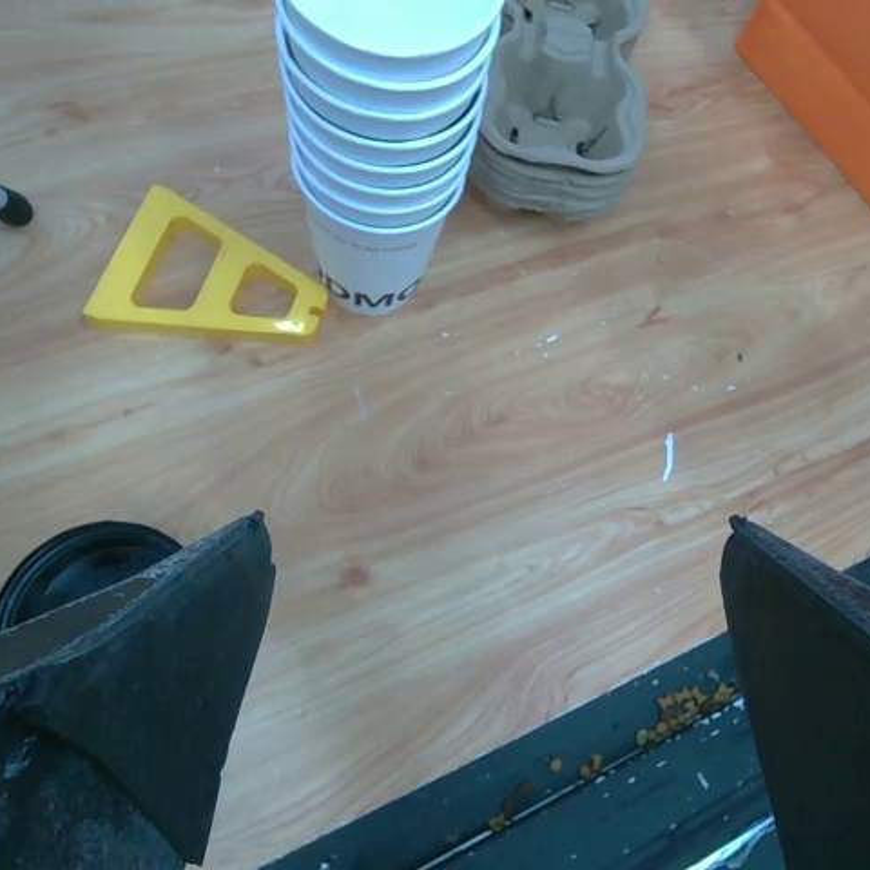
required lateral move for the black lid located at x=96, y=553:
Left
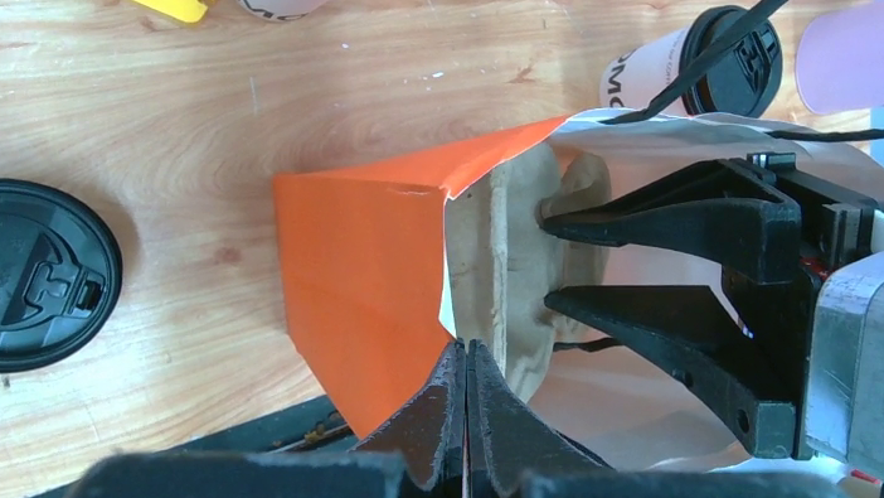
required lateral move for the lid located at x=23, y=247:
Left
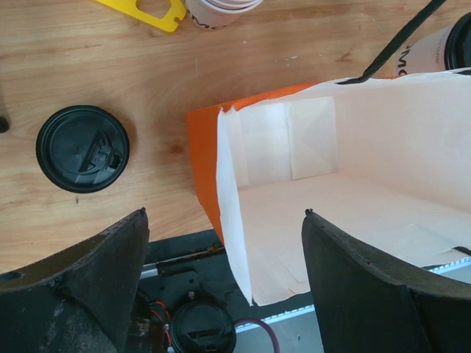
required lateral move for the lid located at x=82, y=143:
Left
